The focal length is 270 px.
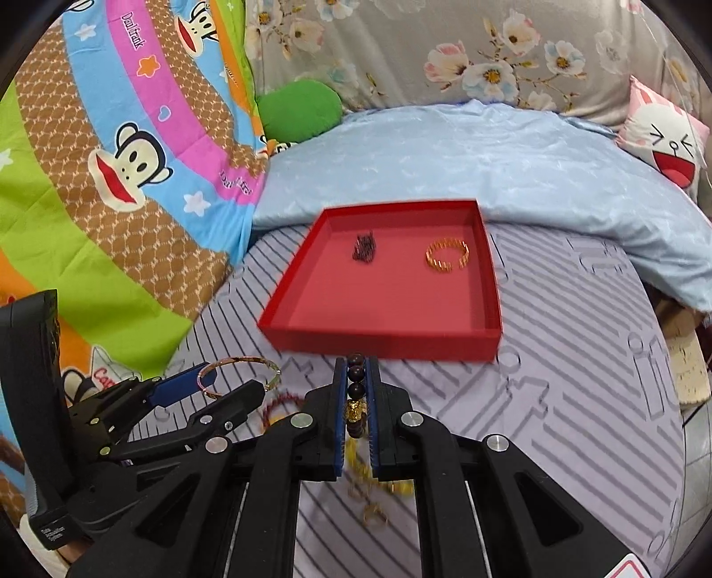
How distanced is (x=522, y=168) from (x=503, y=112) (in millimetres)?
528

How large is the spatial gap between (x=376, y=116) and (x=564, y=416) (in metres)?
1.069

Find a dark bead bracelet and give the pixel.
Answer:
(356, 389)

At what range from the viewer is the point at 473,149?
523mm

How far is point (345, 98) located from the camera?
918 millimetres

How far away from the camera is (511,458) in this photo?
0.054m

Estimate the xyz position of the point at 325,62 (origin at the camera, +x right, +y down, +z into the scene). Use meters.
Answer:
(-0.125, -0.937, 0.787)

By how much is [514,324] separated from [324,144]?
0.775 m

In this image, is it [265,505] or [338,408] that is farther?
[338,408]

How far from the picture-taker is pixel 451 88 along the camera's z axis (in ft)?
2.564

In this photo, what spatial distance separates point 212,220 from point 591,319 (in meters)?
0.651

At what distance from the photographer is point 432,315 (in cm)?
29.3

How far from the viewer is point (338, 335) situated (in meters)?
0.248

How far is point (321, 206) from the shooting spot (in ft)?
1.488

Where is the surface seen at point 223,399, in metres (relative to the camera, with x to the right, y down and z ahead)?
(-0.072, 0.054, 0.129)

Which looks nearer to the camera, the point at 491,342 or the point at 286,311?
the point at 491,342

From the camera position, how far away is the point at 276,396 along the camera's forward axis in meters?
0.268

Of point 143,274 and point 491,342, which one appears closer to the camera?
point 491,342
